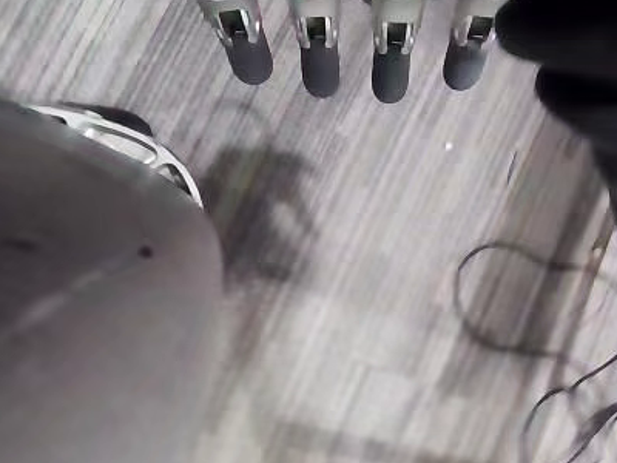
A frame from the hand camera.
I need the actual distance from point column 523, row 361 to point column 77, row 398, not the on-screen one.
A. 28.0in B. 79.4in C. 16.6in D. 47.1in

A

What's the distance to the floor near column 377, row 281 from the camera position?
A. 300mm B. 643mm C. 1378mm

B

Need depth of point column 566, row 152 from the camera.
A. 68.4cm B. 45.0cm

A

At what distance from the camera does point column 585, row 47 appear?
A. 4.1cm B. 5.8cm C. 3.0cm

B

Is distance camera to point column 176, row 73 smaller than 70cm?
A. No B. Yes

B

